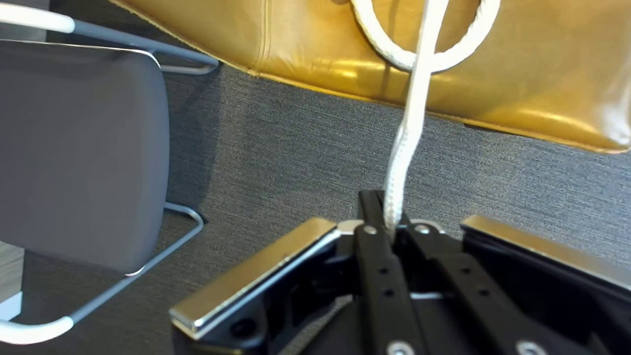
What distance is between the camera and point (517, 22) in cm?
37.5

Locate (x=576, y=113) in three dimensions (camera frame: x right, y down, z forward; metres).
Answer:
(0.271, -0.067, 0.377)

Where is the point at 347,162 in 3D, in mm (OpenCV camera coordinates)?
(105, -51, 1185)

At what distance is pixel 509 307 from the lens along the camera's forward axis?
8.2 centimetres

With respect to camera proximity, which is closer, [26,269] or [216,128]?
[216,128]

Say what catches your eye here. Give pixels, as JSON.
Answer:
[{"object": "thin white cord", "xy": [414, 111]}]

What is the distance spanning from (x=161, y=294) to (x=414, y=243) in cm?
144.9

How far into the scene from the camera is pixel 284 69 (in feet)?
1.32

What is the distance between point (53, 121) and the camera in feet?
2.47

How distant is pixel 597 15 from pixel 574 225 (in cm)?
90.1

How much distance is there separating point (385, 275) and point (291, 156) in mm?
1120

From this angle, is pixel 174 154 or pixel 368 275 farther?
pixel 174 154

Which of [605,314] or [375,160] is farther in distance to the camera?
[375,160]

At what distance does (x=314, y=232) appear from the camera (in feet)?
0.41

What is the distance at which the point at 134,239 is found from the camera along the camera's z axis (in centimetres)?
78.6

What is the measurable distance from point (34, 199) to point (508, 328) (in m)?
0.98

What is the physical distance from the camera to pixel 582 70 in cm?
37.3

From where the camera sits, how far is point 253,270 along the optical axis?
10.3 centimetres
